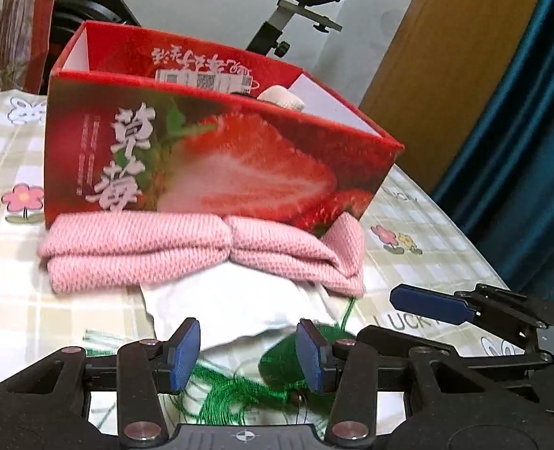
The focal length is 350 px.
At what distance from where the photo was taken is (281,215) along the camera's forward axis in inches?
12.77

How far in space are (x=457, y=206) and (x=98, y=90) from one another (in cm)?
98.7

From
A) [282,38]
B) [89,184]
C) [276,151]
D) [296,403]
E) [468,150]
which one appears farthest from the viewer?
[282,38]

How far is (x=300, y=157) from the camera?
11.27 inches

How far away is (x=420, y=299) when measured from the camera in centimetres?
21.9

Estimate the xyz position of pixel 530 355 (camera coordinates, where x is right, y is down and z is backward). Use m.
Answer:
(0.136, 0.066, -0.141)

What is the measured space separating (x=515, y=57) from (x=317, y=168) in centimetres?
81.2

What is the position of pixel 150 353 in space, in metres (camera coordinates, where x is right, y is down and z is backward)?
(-0.038, 0.039, -0.096)

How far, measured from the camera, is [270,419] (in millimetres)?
196

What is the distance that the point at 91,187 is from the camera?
0.230 meters

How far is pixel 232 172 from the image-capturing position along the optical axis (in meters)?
0.271

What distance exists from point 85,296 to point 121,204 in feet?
0.254

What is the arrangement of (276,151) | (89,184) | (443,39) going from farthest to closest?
(443,39)
(276,151)
(89,184)

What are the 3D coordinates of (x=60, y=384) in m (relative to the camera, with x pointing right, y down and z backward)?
(-0.051, 0.038, -0.066)

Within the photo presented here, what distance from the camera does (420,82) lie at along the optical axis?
754mm

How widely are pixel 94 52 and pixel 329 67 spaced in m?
0.994

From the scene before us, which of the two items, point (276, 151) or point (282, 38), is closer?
point (276, 151)

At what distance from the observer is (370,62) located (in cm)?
91.7

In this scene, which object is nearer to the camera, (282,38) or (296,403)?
(296,403)

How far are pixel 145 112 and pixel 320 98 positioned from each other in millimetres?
275

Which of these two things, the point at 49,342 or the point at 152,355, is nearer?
the point at 152,355

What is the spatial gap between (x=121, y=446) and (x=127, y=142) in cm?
20.8

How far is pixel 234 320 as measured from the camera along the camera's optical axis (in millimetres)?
233
